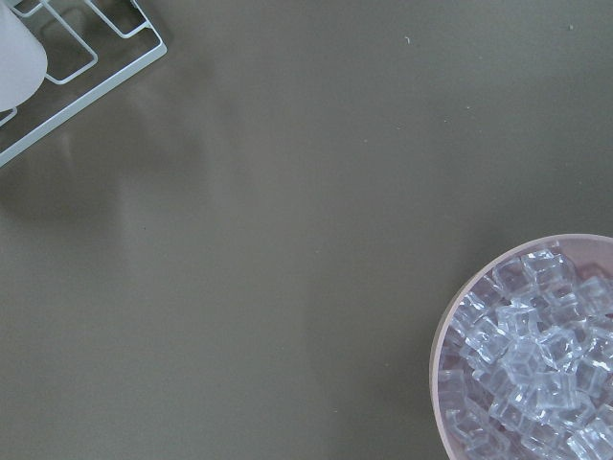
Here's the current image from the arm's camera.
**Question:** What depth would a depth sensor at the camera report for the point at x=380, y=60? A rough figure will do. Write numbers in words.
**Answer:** forty-one centimetres

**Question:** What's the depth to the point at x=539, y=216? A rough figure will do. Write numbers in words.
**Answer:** forty centimetres

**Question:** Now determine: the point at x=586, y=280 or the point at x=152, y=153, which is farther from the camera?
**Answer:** the point at x=152, y=153

